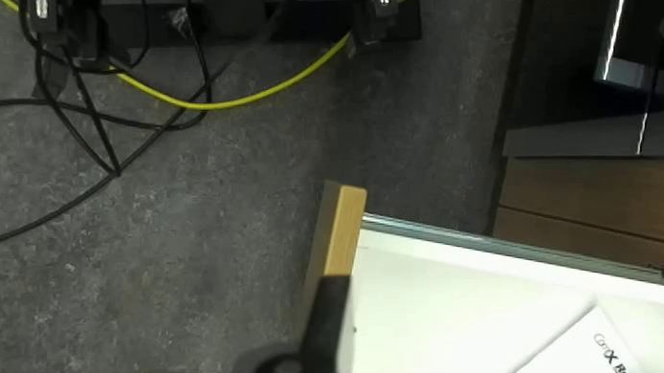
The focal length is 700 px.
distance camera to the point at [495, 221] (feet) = 4
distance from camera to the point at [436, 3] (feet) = 4
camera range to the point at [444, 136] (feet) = 4
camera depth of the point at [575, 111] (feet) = 3
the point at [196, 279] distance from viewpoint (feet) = 4
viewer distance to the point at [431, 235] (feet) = 2
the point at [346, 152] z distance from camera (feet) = 4
